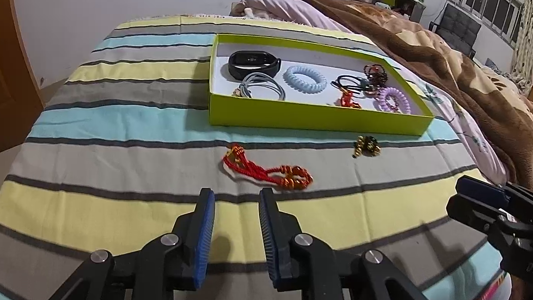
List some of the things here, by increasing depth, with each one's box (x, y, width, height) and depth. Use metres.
- red beaded bracelet: [223, 144, 90, 46]; 0.179 m
- green shallow box: [209, 34, 225, 102]; 0.205 m
- red beaded bracelet: [339, 89, 22, 20]; 0.242 m
- light blue coil hair tie: [283, 65, 44, 29]; 0.276 m
- black cord bracelet: [331, 75, 47, 21]; 0.296 m
- black smart band: [228, 51, 53, 30]; 0.297 m
- purple coil hair tie: [377, 87, 34, 28]; 0.304 m

